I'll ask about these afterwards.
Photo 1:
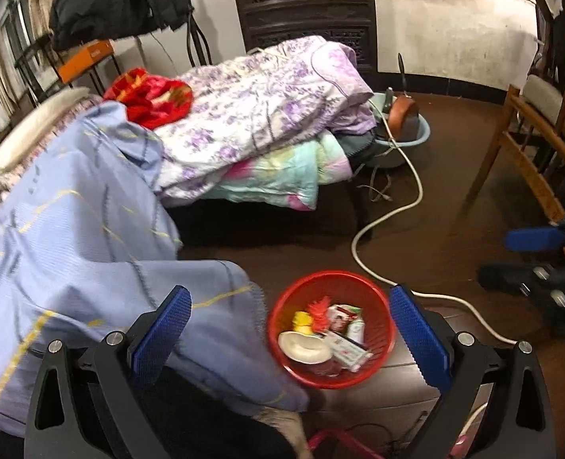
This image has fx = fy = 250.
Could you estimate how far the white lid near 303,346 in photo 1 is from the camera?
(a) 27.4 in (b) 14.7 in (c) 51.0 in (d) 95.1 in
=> b
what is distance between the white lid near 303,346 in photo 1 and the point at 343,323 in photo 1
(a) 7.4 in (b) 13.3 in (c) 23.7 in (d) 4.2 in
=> d
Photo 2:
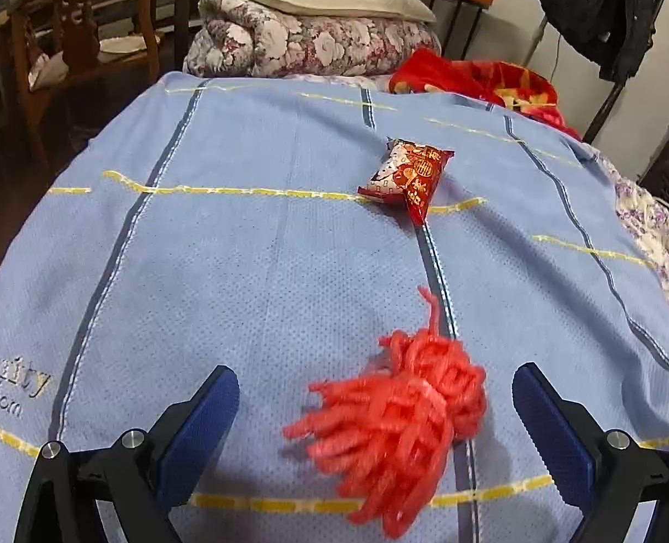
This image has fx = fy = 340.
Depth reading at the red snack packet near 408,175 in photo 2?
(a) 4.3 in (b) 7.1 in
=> b
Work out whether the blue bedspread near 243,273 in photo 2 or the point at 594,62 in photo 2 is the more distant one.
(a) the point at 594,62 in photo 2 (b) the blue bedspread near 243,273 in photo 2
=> a
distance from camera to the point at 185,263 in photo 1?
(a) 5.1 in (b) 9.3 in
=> b
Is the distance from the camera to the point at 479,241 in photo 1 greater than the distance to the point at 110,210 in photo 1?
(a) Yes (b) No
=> a
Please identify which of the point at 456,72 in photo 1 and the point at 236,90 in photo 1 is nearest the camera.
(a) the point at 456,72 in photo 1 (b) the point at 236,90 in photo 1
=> b
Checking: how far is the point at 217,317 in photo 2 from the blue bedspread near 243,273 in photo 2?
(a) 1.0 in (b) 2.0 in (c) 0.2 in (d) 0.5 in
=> a
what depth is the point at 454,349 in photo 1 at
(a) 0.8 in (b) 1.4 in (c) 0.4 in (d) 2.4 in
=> d
